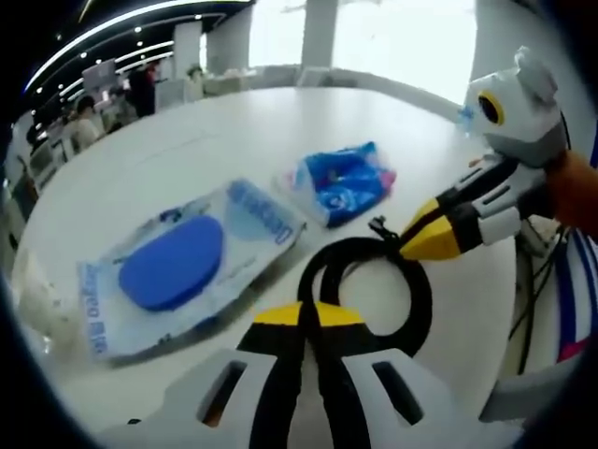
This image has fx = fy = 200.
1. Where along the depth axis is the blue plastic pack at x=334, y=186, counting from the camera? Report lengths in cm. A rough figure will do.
21 centimetres
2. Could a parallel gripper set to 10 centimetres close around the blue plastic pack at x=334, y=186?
Yes
